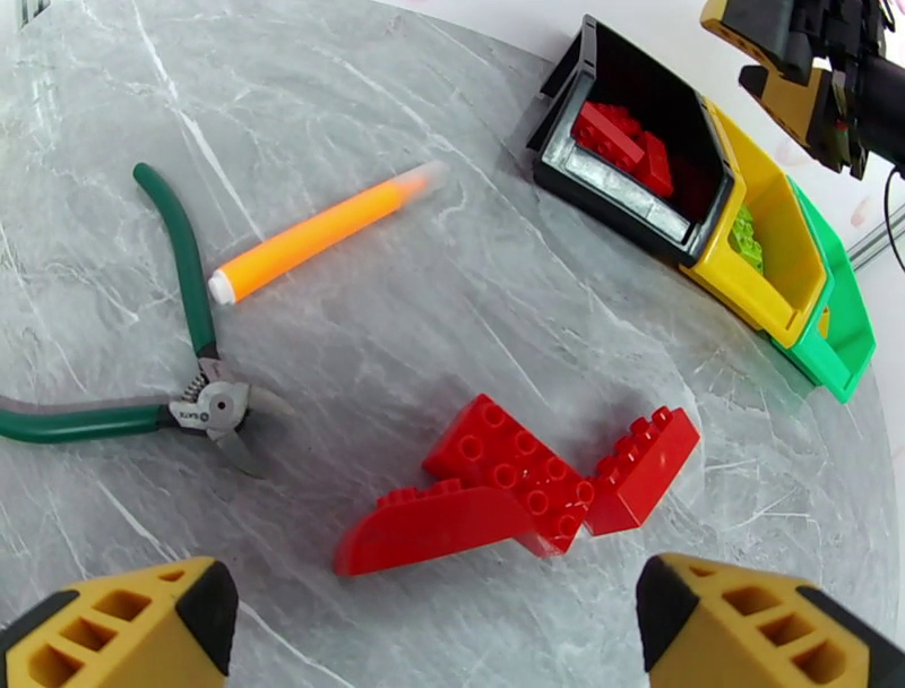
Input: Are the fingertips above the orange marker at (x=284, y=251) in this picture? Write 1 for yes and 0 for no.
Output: 0
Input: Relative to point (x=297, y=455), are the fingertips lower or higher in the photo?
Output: lower
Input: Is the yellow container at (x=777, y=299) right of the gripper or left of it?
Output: right
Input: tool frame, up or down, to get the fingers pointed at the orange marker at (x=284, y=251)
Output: up
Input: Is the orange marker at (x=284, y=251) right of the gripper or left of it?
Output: left
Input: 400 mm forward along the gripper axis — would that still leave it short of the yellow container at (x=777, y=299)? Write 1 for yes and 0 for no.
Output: 0
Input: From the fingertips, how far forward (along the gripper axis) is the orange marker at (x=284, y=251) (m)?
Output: 0.123
